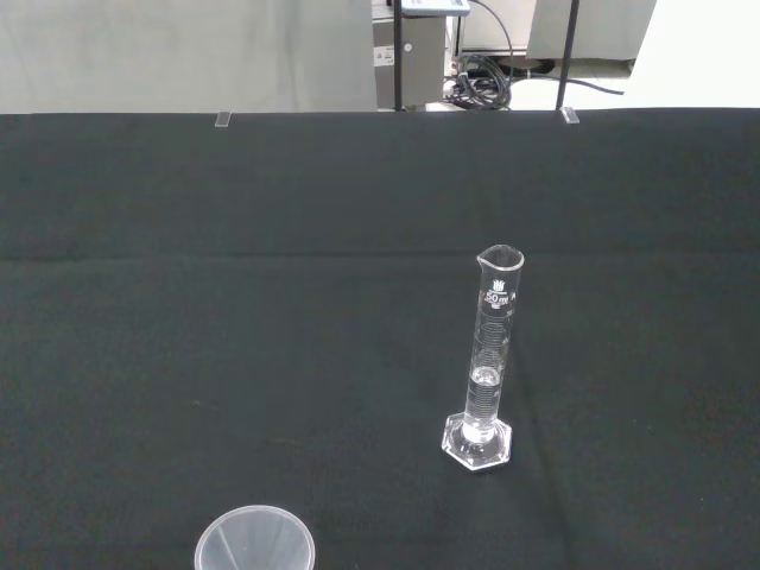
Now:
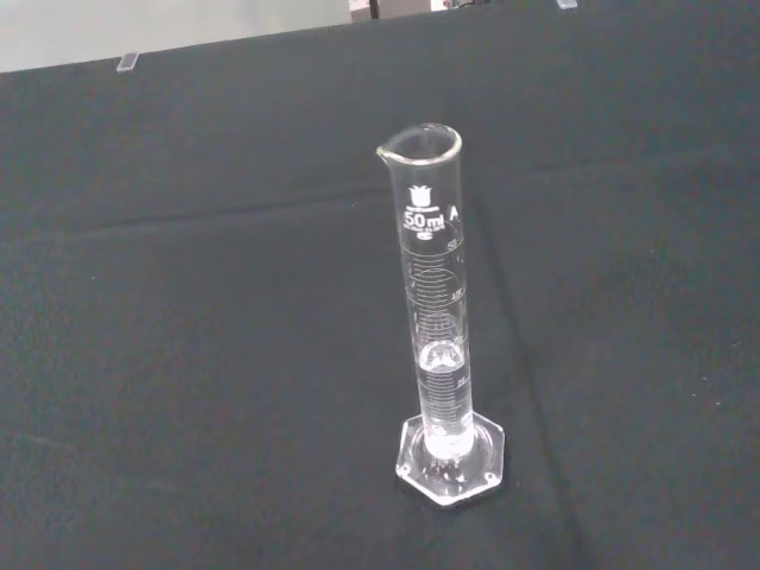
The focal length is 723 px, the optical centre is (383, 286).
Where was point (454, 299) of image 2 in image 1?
[503, 343]
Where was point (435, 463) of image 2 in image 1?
[467, 444]
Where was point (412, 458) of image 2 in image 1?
[452, 440]
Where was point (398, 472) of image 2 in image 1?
[442, 447]
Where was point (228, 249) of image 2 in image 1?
[316, 284]
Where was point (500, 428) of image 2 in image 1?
[509, 428]
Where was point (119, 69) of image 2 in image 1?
[216, 125]
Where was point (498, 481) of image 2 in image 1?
[507, 460]
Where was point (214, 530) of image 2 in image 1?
[323, 472]
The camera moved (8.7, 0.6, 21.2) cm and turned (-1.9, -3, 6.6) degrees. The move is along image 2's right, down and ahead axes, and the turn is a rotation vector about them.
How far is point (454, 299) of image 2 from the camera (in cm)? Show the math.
Match in image 1: (503, 343)
Lens distortion: small
Corrected for the turn = (503, 343) rotated by (1.9, 3, -6.6) degrees = (546, 303)
Parallax in x = 546 - 454 = 92 px
Pixels from centre = 546 - 383 = 163 px
Depth = (focal length * move right - pixels from centre * move ahead) / parallax = (723 * 8.7 - 163 * 21.2) / 92 = (6290.1 - 3455.6) / 92 = 2834.5 / 92 = 30.8 cm
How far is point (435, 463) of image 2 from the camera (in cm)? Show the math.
Match in image 1: (467, 444)
Lens distortion: small
Corrected for the turn = (467, 444) rotated by (1.9, 3, -6.6) degrees = (521, 407)
Parallax in x = 521 - 435 = 86 px
Pixels from centre = 521 - 383 = 138 px
Depth = (focal length * move right - pixels from centre * move ahead) / parallax = (723 * 8.7 - 138 * 21.2) / 86 = (6290.1 - 2925.6) / 86 = 3364.5 / 86 = 39.1 cm
